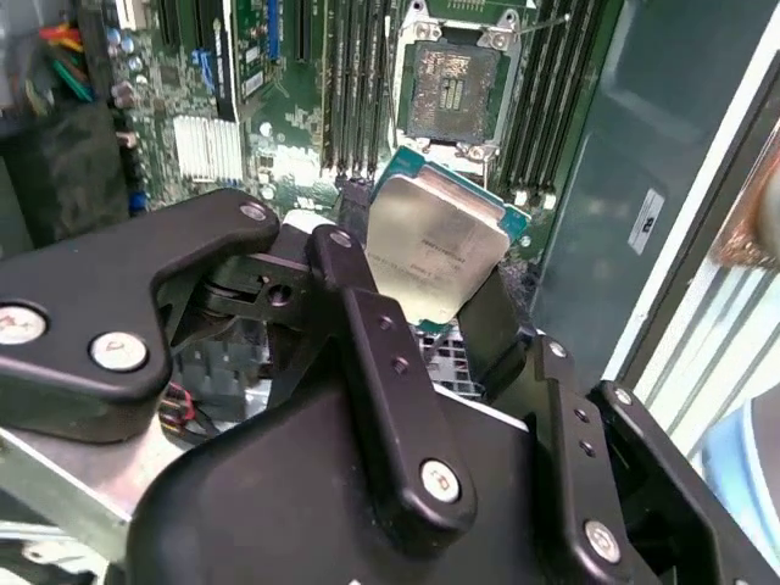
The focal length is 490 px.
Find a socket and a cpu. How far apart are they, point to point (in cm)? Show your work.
Socket: at (450, 92), depth ≈ 31.0 cm
Cpu: at (433, 250), depth ≈ 14.2 cm
Difference in the image plane ≈ 11.9 cm
Depth difference = 31.0 − 14.2 = 16.8 cm
Straight-line distance = √(difference in the image plane² + depth difference²) = √(11.9² + 16.8²) = 20.6 cm
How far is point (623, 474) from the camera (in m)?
0.102
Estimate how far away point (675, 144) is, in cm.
21.9
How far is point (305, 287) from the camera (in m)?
0.104
